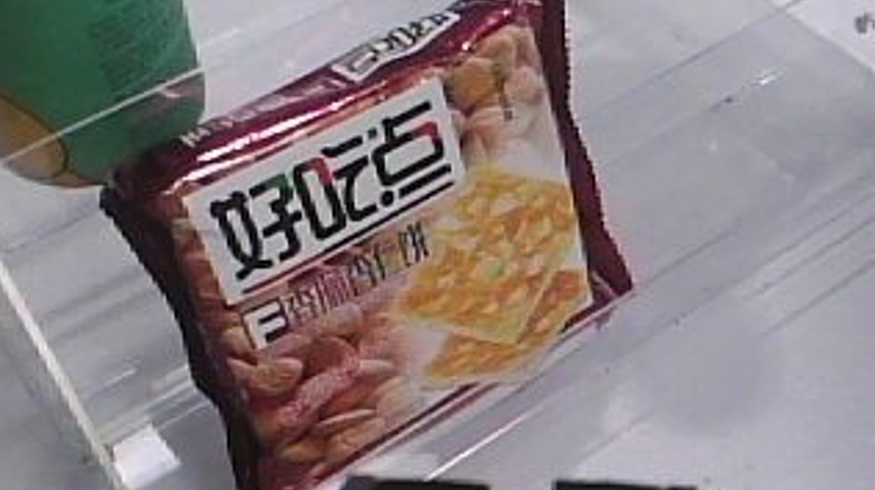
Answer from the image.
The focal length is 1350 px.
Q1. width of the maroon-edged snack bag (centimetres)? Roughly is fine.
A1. 14 centimetres

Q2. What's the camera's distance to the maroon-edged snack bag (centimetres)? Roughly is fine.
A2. 39 centimetres

